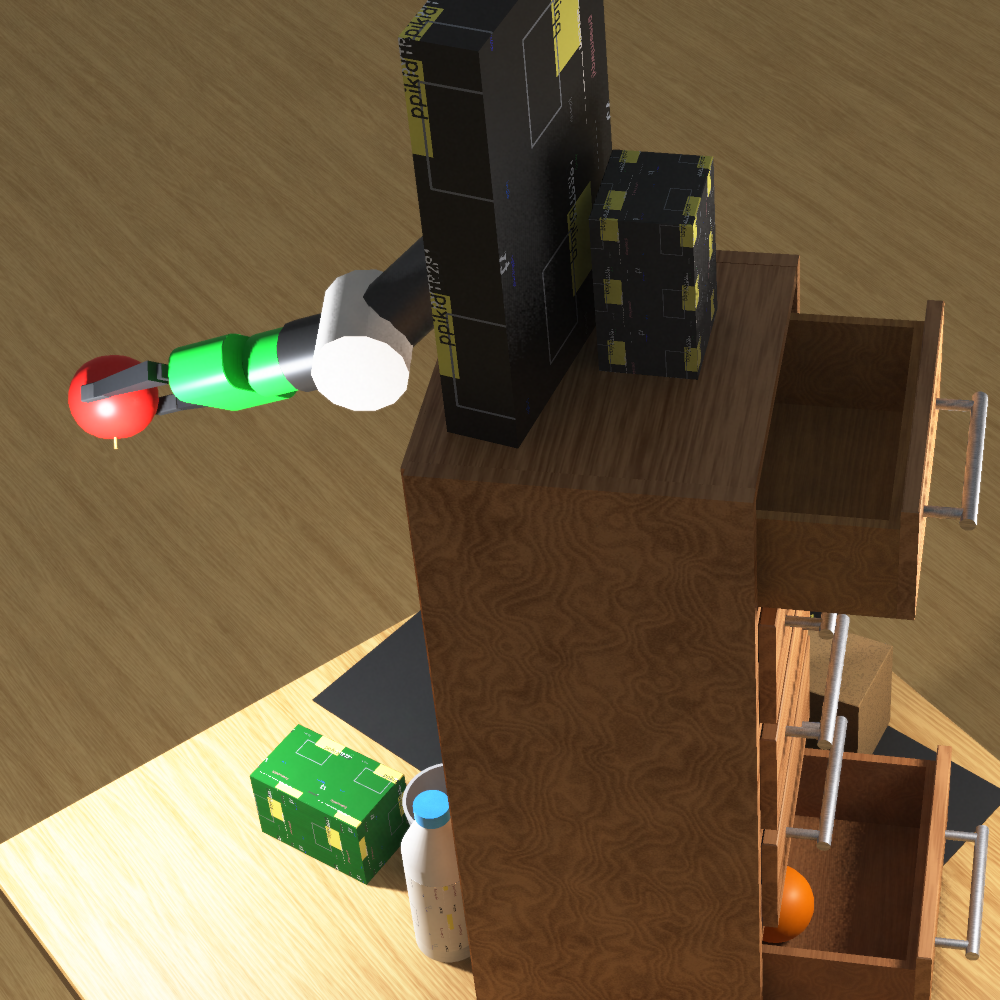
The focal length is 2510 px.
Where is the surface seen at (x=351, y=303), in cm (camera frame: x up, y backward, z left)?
(15.8, -201.9, 12.0)

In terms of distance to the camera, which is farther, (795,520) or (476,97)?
(795,520)

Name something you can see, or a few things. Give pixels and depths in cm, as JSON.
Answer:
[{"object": "bottle", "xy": [434, 880], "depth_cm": 203.2}]

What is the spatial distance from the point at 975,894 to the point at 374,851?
0.512 m

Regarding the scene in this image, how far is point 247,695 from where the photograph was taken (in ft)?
11.124

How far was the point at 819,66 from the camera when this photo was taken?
4.386m

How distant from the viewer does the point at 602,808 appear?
1850mm

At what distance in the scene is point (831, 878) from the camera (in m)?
2.116

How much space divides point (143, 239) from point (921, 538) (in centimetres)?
267.4

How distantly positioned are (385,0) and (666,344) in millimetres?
3102

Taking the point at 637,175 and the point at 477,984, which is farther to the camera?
the point at 477,984

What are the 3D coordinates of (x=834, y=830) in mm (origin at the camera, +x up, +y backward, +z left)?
(-284, -2154, -288)

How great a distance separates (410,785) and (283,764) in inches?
4.58

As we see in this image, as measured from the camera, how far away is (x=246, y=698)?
338.7 cm

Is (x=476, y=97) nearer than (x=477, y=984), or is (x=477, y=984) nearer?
(x=476, y=97)

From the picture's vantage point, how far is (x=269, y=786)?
2.166 metres

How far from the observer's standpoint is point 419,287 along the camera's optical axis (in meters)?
2.003

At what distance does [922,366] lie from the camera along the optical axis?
171.9 cm
